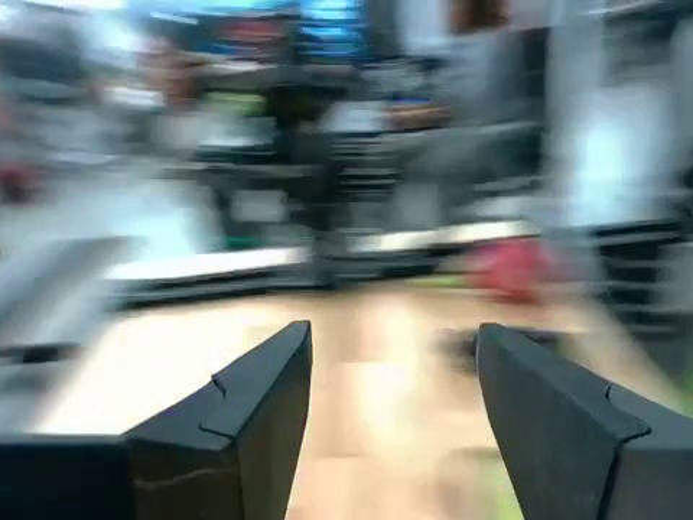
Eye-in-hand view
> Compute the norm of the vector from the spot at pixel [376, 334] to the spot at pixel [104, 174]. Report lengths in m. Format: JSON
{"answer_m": 4.404}
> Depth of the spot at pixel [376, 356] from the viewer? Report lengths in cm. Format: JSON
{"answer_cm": 60.9}
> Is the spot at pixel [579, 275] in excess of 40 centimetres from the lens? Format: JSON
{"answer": true}
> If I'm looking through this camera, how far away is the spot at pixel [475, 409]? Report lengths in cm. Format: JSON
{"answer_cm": 50.4}
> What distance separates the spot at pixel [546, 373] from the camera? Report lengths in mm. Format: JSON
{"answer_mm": 77}
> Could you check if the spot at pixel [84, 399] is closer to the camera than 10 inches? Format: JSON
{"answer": false}
